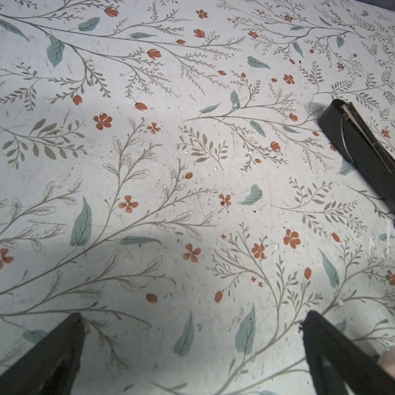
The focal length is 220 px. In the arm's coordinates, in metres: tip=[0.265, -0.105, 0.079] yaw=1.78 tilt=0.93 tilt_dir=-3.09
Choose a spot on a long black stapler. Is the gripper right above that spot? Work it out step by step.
Long black stapler: at (389, 178)
Spot straight below the gripper: (171, 320)
Error right in the image ~ 0.215 m
Error up in the image ~ 0.118 m
Image right, in the arm's axes = (cos(yaw), sin(yaw)) = (cos(1.78), sin(1.78)) = (-0.208, 0.978)
Image up, in the arm's axes = (-sin(yaw), cos(yaw)) = (-0.978, -0.208)
Move = error right * image right + error up * image up = 0.215 * (-0.208, 0.978) + 0.118 * (-0.978, -0.208) = (-0.160, 0.186) m
Target = tip + move = (0.265, -0.105) + (-0.160, 0.186) = (0.105, 0.081) m
Distance to move = sqrt((-0.160)**2 + 0.186**2) = 0.245 m
Lined up (within 0.02 m)? 0.245 >= 0.02, so no
